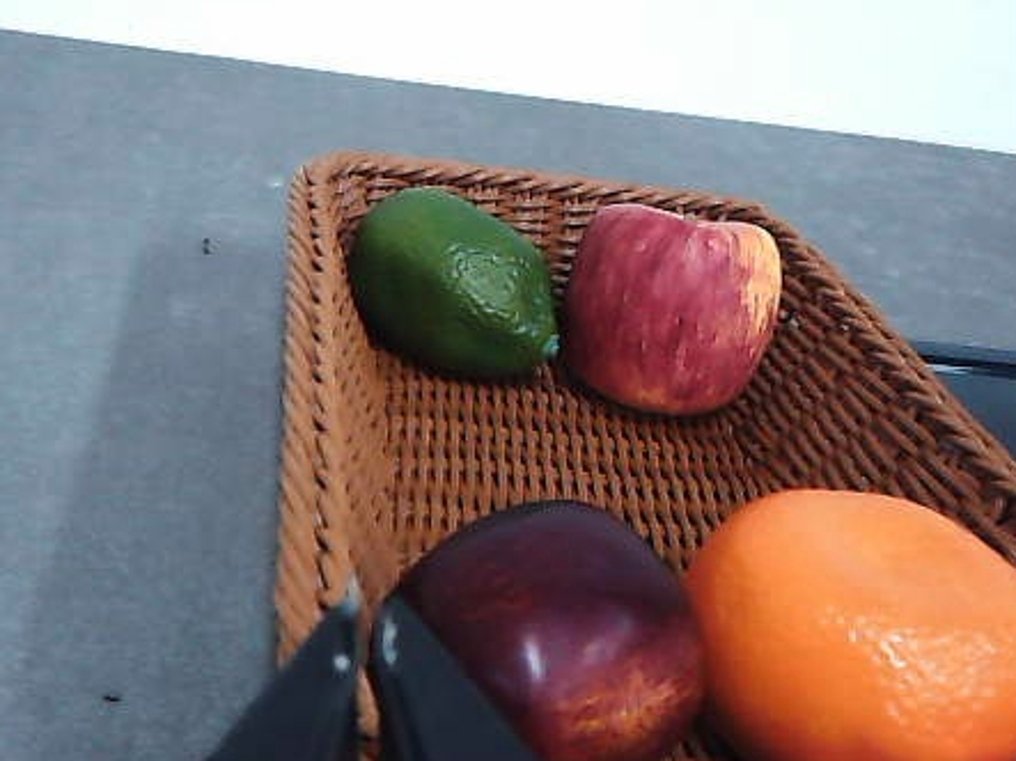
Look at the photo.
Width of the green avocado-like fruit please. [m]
I'd say 0.057 m.

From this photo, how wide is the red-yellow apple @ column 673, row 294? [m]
It measures about 0.068 m.

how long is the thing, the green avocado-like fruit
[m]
Around 0.080 m long.

